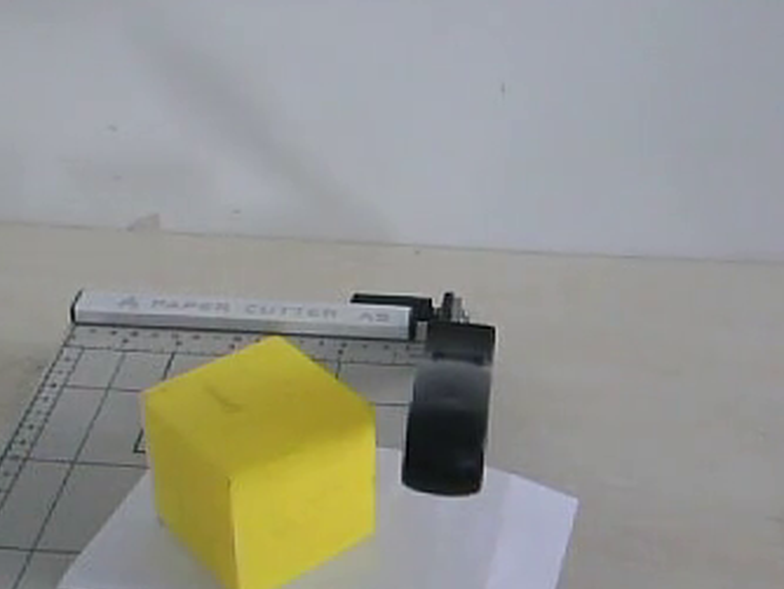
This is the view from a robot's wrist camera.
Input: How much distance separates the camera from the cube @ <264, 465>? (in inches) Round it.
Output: 15
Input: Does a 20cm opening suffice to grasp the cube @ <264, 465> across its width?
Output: Yes
